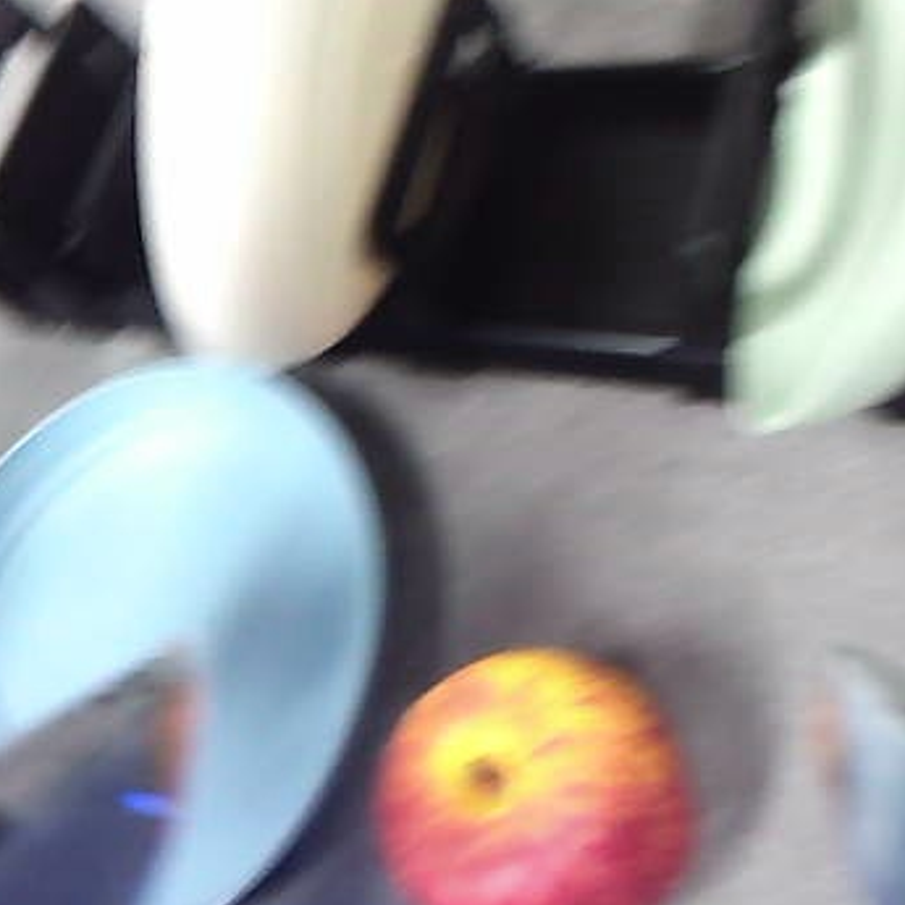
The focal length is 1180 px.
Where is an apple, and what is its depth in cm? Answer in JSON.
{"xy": [533, 811], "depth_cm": 26.5}
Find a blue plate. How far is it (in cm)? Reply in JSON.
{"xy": [184, 510], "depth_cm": 42.4}
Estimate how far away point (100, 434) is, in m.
0.435
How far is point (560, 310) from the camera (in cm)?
38.3
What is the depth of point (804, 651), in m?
0.314
